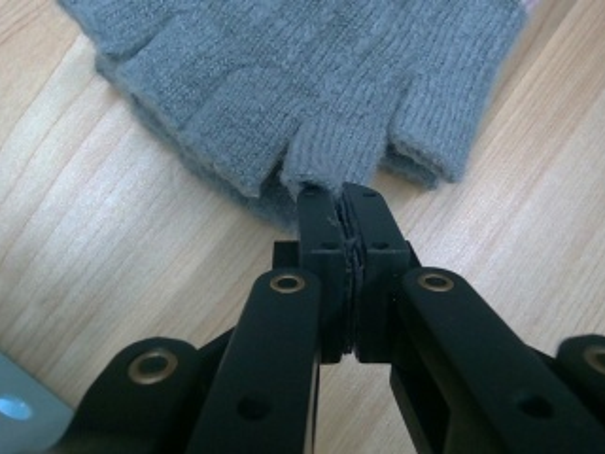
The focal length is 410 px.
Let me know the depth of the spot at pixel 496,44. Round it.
That's 5in.
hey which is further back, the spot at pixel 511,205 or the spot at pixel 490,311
I think the spot at pixel 511,205.
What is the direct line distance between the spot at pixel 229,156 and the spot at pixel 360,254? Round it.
My estimate is 2in.
